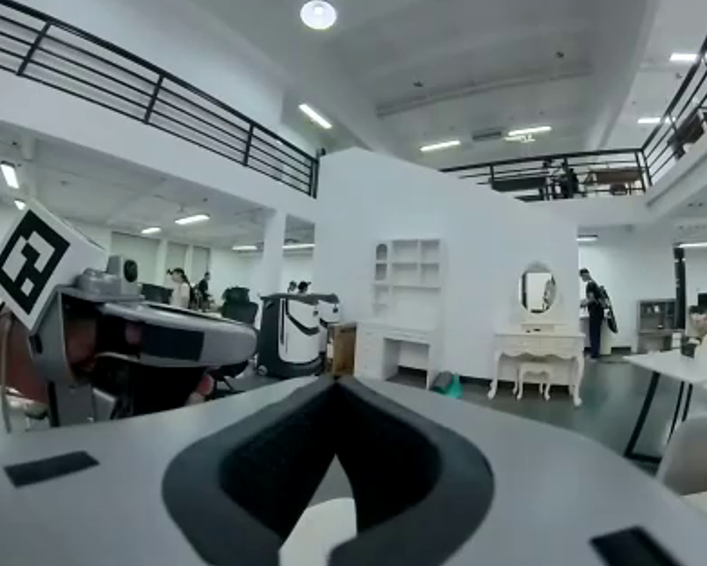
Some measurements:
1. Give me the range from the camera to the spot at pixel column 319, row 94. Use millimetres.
~4549mm
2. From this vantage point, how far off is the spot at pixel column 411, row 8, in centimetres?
~321.9cm
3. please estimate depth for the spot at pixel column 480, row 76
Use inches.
~185.7in
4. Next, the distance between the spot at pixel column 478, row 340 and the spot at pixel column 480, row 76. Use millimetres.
~5572mm
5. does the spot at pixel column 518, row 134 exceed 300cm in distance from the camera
Yep
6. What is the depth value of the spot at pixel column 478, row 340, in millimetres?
~3274mm
